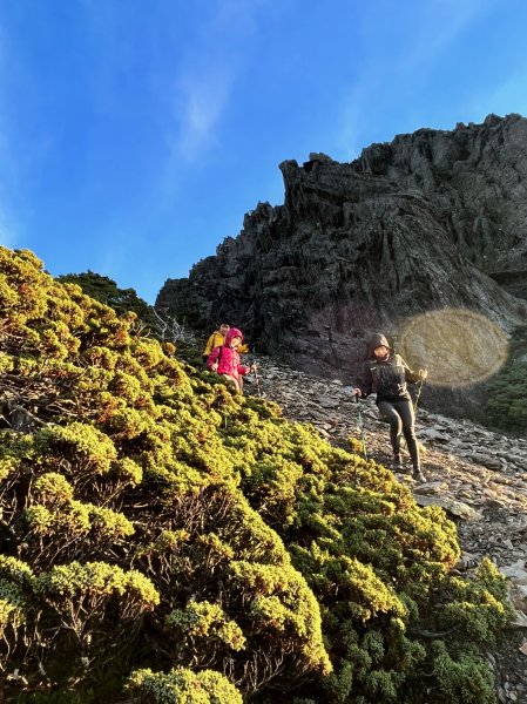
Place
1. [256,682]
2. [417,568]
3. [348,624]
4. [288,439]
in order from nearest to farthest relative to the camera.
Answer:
[256,682]
[348,624]
[417,568]
[288,439]

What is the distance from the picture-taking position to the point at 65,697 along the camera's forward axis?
3.62 m

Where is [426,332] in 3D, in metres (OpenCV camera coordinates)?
(8.82, -1.05, 23.50)

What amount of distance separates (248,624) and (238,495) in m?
1.84

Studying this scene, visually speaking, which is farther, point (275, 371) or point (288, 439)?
point (275, 371)

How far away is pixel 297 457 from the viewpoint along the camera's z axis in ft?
27.8

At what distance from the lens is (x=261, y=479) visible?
6.88 m

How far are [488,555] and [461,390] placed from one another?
15082 millimetres

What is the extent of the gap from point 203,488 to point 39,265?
8.47 m

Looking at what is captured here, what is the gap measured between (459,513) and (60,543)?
23.4 ft

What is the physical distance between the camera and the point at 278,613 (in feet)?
13.7

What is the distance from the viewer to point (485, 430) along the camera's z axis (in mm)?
18125

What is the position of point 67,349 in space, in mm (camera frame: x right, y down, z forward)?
(-3422, -51, 7586)

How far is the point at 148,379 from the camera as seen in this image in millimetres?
8391

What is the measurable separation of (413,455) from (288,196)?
31.0 m

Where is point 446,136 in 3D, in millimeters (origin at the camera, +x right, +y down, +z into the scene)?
(21754, -25589, 51625)

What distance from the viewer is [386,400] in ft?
35.1

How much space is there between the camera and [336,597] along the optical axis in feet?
17.9

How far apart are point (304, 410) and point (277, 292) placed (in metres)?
14.7

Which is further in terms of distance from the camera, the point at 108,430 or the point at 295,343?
the point at 295,343

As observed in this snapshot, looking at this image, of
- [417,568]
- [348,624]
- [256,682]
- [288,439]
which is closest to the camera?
[256,682]

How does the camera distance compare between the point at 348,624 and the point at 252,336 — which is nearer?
the point at 348,624

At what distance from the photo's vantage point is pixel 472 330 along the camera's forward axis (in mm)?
24203
